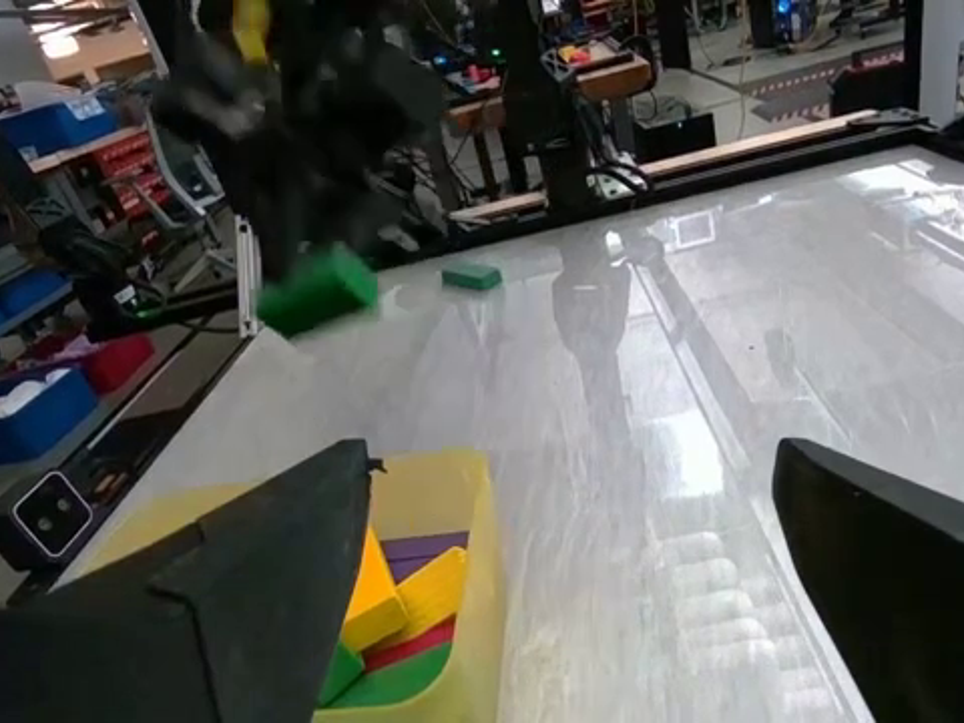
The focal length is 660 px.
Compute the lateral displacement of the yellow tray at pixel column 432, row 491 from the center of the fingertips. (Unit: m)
0.044 m left
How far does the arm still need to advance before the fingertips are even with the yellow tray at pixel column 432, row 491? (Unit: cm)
16.9 cm
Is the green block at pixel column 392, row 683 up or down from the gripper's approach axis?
down
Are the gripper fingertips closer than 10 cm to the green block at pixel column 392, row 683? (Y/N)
N
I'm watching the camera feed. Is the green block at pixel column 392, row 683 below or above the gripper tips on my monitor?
below
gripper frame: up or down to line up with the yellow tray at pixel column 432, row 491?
down
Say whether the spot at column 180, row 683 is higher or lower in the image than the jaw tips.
lower
